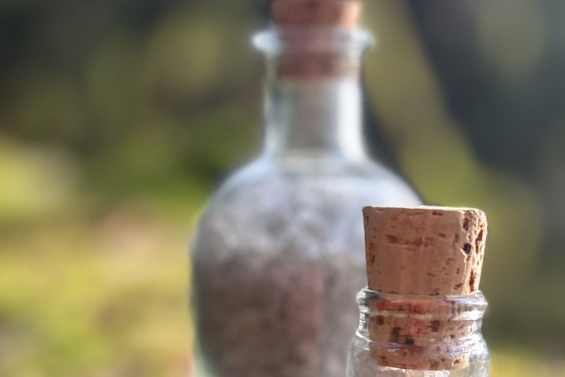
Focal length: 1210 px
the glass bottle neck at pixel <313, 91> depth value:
304 mm
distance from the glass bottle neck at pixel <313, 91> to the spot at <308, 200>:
28 mm
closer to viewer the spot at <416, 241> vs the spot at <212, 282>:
the spot at <416, 241>
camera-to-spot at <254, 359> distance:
293 mm
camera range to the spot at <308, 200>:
298 mm
